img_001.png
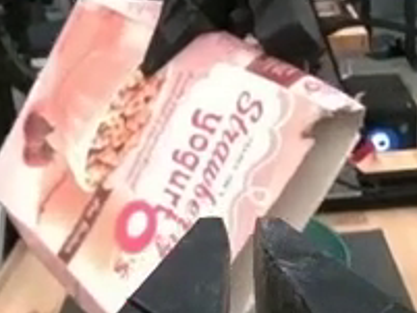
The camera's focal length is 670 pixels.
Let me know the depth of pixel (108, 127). Approximately 0.531 m.
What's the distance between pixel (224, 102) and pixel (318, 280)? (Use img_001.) Best guess: 0.386 m.
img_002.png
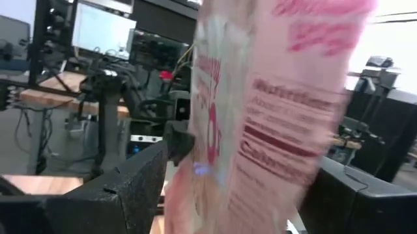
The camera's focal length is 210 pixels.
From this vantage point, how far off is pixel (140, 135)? Pixel (140, 135) sits about 0.338 m away.
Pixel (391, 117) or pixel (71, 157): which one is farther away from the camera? Farther: pixel (391, 117)
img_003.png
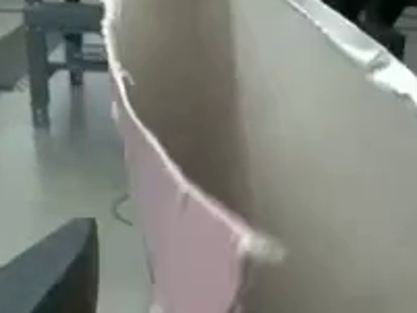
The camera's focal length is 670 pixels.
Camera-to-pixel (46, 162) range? Depth: 2.632 m.
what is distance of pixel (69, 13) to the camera It's 2.742 m away.
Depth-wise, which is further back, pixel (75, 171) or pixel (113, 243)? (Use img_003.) The more distant is pixel (75, 171).
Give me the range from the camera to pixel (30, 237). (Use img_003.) It's roughly 2.150 m from the lens.
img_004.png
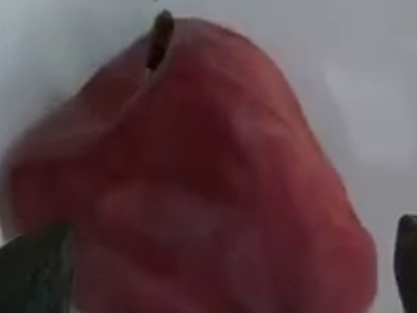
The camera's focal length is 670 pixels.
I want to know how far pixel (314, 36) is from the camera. Roughly 0.178 m.
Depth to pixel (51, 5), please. That's 0.189 m.
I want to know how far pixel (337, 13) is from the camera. That's 0.175 m.
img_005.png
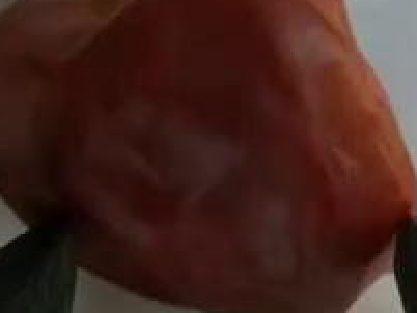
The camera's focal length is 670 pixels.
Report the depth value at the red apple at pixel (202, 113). Estimated at 0.104 m.
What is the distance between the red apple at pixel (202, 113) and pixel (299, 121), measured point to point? Straight line: 0.015 m.
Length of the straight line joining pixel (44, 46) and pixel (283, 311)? It comes to 0.060 m.
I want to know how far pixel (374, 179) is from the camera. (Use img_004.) The depth is 0.188 m.
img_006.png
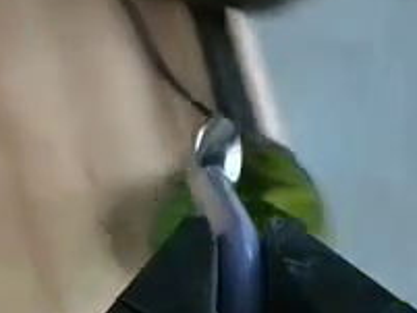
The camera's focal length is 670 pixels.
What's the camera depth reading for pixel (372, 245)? Looks like 1.495 m.
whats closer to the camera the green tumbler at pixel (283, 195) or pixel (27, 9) The green tumbler at pixel (283, 195) is in front.
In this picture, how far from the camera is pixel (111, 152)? It's about 0.415 m away.
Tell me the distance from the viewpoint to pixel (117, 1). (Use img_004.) I'd estimate 0.185 m.
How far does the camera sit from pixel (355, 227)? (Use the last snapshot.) 1.480 m from the camera.
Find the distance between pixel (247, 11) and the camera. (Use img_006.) It's 0.424 m away.
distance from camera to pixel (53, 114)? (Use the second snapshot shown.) Roughly 1.509 m.
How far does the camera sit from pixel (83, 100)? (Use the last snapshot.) Estimated at 0.411 m.
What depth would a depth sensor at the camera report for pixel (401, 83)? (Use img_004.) Pixel (401, 83) sits about 0.179 m away.
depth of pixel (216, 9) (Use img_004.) I'd estimate 0.180 m.
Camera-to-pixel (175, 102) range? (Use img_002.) Around 0.374 m.
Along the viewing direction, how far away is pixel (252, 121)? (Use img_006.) The camera is 0.446 m from pixel (252, 121).
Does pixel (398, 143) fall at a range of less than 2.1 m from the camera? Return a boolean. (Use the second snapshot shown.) false
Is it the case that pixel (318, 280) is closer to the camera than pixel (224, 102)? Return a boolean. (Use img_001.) true
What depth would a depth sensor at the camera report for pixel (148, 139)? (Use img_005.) It's about 0.105 m away.
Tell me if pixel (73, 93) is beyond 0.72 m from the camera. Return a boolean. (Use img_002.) true
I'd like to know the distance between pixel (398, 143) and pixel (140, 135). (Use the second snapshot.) Estimated: 5.006 m.
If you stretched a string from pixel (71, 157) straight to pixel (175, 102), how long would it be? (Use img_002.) Close to 1.656 m.
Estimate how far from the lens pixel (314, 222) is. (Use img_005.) Around 0.108 m.
